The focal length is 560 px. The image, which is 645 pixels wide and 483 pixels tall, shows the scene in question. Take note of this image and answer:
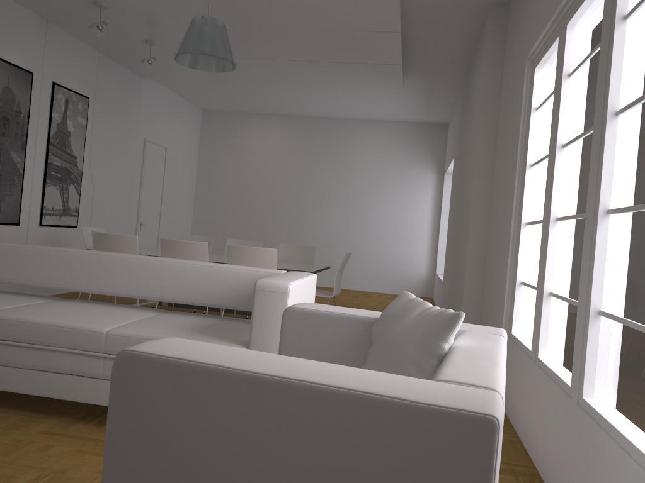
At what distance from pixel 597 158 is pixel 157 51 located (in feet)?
21.1

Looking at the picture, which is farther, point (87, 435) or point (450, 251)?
point (450, 251)

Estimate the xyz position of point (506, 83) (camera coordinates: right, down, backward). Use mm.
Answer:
(1683, -1339, -5118)

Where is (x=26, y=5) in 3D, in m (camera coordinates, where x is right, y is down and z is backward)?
(-3.28, -2.48, -6.19)

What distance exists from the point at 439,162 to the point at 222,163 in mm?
4542

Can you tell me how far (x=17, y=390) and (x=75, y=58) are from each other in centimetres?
551

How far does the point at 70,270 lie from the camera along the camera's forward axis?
3575mm

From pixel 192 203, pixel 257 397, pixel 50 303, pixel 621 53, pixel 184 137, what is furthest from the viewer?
pixel 192 203

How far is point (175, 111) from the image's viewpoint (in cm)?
1067

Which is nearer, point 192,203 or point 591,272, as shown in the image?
point 591,272

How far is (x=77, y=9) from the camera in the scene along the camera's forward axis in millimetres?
6142

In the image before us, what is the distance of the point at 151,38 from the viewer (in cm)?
691

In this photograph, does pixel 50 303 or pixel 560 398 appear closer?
pixel 560 398

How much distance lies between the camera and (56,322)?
2906 millimetres

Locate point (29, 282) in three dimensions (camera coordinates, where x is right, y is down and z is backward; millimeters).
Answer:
(-1888, 338, -3603)

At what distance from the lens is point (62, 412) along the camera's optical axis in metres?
3.06

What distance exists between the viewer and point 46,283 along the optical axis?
359 centimetres

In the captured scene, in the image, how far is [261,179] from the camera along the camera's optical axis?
11735 mm

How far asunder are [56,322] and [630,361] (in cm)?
264

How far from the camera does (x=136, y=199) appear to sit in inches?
373

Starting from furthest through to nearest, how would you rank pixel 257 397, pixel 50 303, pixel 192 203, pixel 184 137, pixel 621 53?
pixel 192 203
pixel 184 137
pixel 50 303
pixel 621 53
pixel 257 397

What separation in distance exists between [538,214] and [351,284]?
7973 mm

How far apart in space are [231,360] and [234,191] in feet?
35.7
